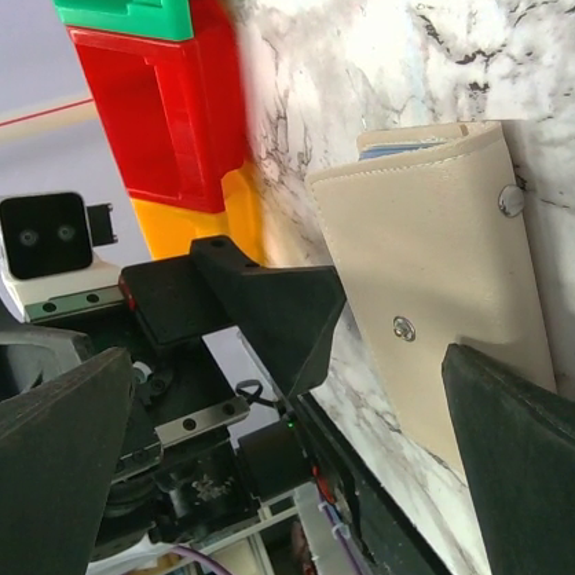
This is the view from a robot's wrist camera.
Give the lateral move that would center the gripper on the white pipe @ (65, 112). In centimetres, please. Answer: 20.8 to the left
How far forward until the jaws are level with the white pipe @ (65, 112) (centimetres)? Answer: 34.7
